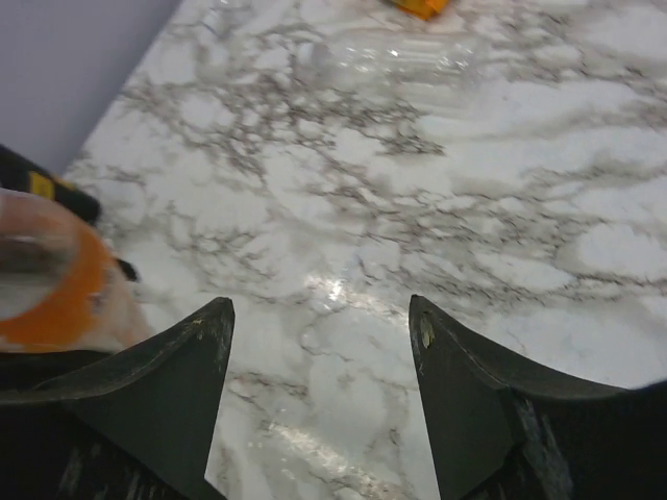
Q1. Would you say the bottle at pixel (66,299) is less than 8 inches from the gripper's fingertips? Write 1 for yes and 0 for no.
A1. 1

